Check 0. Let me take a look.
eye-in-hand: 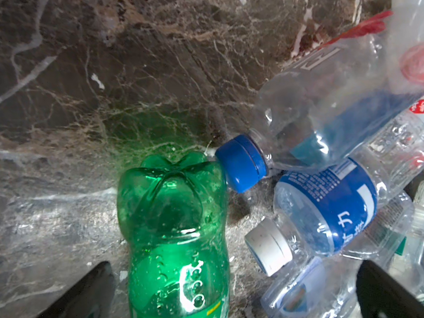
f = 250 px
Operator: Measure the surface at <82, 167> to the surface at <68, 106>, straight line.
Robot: 0.035m
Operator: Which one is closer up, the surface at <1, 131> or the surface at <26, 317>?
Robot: the surface at <1, 131>
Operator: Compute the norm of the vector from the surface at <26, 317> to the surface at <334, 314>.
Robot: 0.210m
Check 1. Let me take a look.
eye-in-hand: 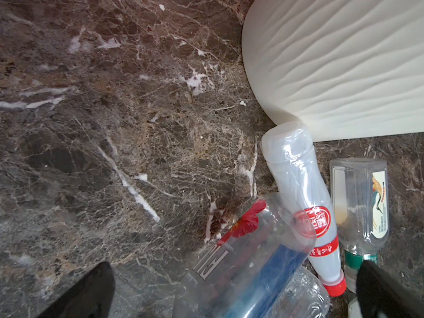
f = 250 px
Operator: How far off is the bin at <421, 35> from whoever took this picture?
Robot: 0.138m
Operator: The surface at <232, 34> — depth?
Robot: 0.304m
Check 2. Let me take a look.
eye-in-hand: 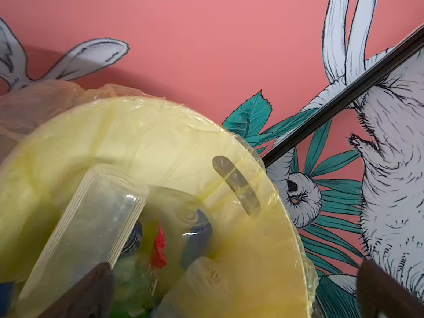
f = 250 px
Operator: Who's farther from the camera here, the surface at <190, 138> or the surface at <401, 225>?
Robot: the surface at <401, 225>
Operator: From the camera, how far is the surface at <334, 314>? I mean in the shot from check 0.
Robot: 0.196m
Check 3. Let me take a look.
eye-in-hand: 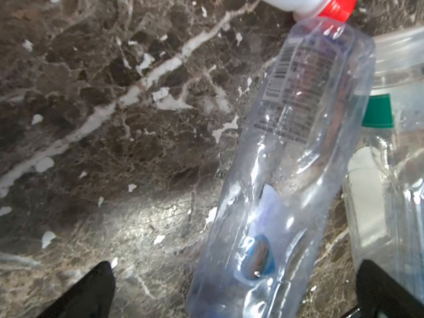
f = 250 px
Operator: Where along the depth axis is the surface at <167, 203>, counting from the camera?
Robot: 0.148m
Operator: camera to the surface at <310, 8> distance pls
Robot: 0.116m
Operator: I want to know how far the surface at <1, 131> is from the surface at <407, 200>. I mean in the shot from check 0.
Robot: 0.295m
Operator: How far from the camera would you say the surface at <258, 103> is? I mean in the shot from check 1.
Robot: 0.312m
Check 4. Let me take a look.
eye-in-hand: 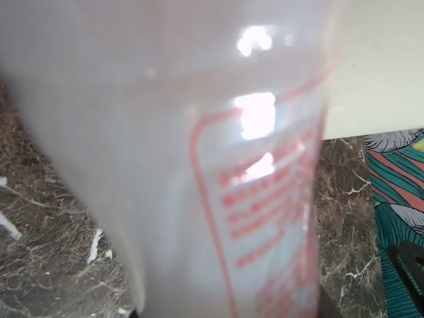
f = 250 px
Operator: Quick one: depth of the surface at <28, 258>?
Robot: 0.205m
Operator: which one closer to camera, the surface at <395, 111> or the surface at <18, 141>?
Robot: the surface at <395, 111>
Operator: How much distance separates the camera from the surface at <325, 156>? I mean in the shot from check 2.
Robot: 0.721m
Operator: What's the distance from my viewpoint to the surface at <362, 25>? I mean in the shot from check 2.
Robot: 0.446m
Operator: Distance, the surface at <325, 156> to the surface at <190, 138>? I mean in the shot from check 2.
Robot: 0.561m
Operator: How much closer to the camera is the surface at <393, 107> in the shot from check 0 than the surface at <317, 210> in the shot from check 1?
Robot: 0.118m
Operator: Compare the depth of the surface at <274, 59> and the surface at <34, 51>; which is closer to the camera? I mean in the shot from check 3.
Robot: the surface at <34, 51>
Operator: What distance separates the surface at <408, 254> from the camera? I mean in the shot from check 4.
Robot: 0.246m
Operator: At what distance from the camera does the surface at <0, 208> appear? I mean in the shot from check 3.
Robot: 0.128m
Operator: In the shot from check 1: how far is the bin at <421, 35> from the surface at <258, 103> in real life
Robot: 0.189m
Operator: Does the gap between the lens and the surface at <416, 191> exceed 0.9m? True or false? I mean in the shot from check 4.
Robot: false
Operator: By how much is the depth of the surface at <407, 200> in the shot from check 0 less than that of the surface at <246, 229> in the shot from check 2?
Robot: 0.112m
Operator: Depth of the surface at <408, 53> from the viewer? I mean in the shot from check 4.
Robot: 0.116m
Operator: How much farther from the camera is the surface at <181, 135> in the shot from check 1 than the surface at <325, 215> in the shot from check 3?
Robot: 0.146m
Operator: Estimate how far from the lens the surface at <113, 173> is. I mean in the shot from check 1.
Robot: 0.235m
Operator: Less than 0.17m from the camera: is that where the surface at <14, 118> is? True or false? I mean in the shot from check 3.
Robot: true
